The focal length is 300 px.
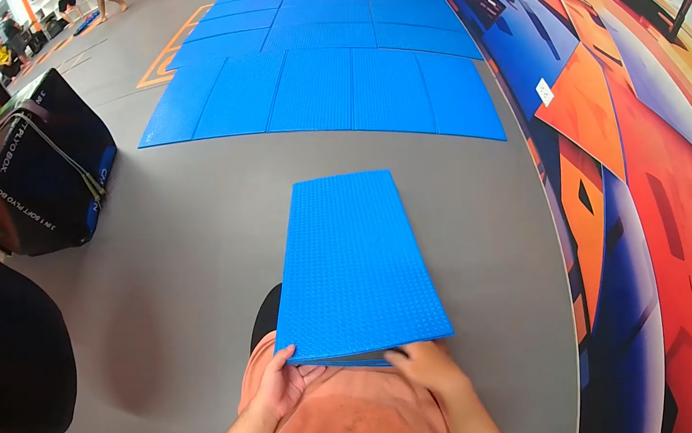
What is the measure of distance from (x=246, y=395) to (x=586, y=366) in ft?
3.539

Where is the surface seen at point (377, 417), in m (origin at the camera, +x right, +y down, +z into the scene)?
(0.050, 0.321, 0.397)

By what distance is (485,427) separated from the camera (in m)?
0.329

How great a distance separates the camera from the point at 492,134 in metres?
1.151

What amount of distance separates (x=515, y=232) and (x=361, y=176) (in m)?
0.553

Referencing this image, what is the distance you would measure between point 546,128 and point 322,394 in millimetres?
1242

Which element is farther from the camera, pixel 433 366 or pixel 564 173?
pixel 564 173

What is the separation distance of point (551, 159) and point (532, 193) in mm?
175

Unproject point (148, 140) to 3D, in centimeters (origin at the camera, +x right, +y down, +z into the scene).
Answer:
(-93.7, -37.8, 115.5)

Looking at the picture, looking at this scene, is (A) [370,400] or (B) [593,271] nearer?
(A) [370,400]

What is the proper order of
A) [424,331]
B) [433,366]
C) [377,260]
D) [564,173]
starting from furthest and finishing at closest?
[564,173] > [377,260] > [424,331] > [433,366]

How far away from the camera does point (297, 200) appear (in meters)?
0.905

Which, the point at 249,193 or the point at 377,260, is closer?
the point at 377,260

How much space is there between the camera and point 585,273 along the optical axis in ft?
2.521

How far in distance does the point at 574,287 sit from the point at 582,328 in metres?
0.158

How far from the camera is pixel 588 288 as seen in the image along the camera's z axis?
742 mm

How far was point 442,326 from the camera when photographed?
1.638ft

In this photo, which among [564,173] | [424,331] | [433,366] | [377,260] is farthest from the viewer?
[564,173]

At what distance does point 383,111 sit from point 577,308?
1109 mm

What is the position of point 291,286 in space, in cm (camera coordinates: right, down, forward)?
(-11.9, 15.3, 63.0)

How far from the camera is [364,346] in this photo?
490mm

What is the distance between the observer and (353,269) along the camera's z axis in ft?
2.197

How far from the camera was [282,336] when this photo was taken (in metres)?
0.521
